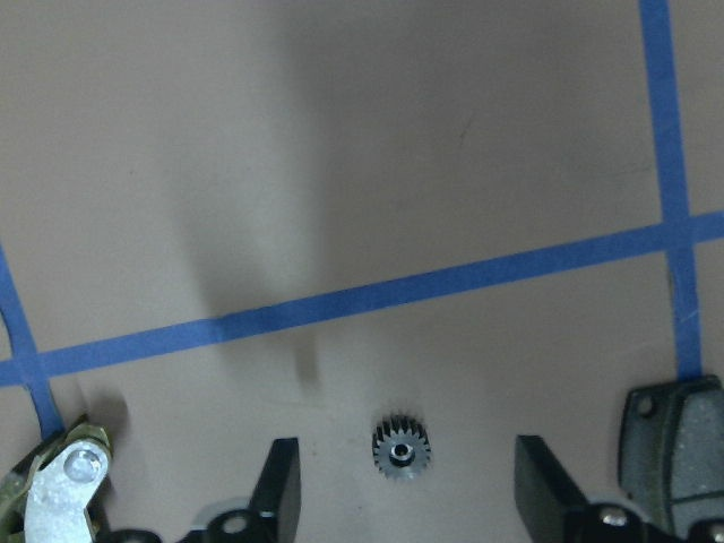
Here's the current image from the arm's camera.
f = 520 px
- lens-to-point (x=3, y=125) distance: 18.4 centimetres
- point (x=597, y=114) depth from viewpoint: 18.8 centimetres
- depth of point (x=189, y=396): 20.4 centimetres
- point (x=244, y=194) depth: 19.1 centimetres
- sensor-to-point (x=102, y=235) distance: 19.2 centimetres
